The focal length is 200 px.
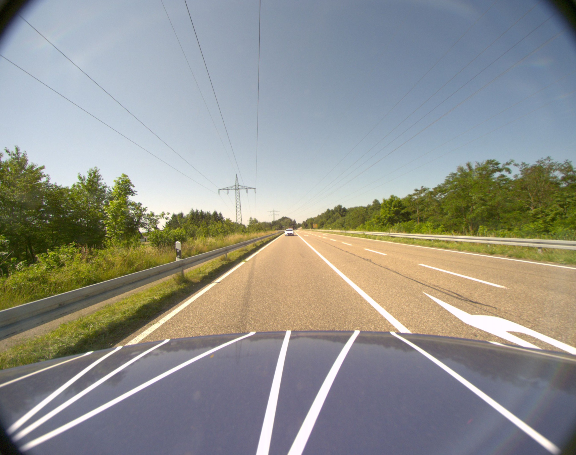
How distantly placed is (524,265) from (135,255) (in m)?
15.7

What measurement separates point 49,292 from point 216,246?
12.0 m

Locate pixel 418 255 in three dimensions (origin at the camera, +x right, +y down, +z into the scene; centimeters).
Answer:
(669, 135, 1045)

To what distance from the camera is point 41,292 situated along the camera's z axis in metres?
4.94

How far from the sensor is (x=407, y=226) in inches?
986

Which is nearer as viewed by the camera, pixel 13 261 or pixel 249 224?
pixel 13 261

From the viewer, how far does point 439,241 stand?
44.3ft

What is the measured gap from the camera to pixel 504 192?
1706cm

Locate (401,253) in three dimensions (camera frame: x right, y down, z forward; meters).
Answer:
(6.28, 1.34, 11.34)

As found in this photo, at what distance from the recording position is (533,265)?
7.25 metres

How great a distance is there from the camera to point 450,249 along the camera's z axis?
11.8 meters

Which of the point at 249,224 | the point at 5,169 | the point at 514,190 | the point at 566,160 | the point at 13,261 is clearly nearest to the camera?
the point at 13,261

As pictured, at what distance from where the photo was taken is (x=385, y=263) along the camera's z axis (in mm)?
8524

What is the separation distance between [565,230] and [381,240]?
442 inches

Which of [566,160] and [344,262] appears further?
[566,160]

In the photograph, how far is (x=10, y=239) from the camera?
38.3 ft

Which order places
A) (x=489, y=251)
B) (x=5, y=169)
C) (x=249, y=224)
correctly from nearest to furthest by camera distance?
(x=489, y=251) → (x=5, y=169) → (x=249, y=224)

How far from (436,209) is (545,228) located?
708 inches

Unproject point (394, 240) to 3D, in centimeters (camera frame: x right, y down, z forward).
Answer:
(952, 93, 1825)

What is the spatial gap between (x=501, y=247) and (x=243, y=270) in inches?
455

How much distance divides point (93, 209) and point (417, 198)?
120 ft

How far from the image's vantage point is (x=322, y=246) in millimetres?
17189

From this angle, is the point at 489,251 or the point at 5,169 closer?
the point at 489,251
